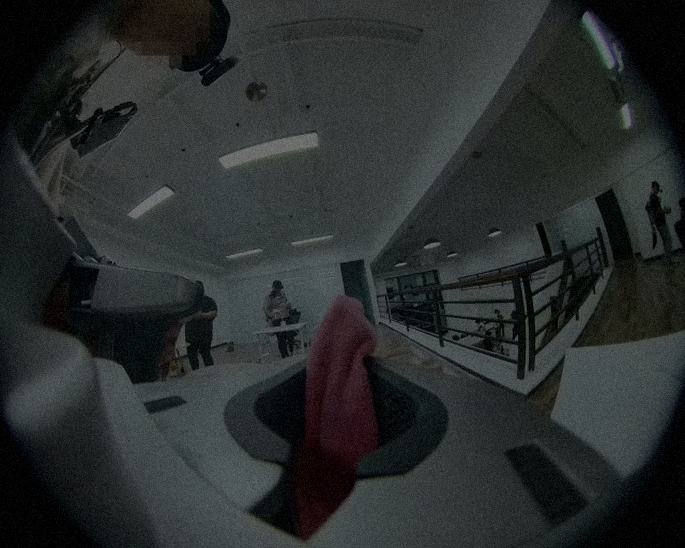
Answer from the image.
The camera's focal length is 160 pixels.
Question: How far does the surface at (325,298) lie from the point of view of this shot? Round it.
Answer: 5.3m.

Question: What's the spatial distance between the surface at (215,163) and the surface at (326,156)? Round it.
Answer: 2.1m.

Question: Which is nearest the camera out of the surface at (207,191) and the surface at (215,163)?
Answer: The surface at (215,163).

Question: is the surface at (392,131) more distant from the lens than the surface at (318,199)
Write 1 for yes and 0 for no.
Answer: 0

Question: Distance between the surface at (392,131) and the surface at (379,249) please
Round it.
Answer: 2.8m.

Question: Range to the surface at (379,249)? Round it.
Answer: 4.2m.

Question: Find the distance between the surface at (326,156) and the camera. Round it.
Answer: 2.7m.

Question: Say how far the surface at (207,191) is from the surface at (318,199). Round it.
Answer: 2.7m.

